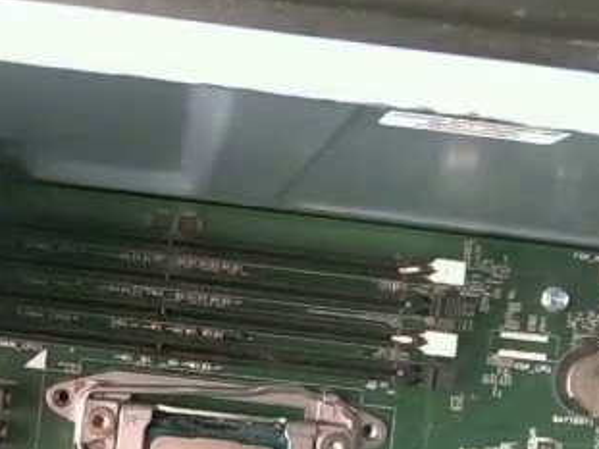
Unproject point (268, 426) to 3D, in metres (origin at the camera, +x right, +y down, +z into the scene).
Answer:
(-0.009, 0.061, 0.228)

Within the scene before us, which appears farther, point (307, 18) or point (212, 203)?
point (212, 203)

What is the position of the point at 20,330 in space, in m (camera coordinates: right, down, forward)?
(-0.085, 0.032, 0.221)

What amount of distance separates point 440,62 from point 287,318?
15.2cm

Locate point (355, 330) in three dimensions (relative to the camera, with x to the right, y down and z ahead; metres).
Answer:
(0.017, 0.033, 0.236)

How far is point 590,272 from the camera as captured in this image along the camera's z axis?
0.254 metres

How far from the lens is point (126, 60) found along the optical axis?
0.275 ft

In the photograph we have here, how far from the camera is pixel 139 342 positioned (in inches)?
8.73

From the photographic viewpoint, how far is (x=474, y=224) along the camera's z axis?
0.234 metres

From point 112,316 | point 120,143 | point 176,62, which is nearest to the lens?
point 176,62

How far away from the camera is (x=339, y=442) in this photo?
0.750 ft

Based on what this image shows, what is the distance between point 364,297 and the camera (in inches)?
9.36

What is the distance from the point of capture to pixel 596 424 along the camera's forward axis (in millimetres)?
250

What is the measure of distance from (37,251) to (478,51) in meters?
0.169

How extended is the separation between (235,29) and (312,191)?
121 mm

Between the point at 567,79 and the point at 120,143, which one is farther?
the point at 120,143

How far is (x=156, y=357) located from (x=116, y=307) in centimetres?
2.0

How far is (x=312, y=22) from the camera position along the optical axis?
0.288 ft

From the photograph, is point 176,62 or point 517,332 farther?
point 517,332

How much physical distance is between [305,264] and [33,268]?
0.273 ft

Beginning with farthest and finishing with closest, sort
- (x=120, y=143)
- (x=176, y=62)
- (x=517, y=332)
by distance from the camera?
(x=517, y=332) > (x=120, y=143) > (x=176, y=62)

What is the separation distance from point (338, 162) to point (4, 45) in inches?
4.08

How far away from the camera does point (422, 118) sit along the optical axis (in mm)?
141
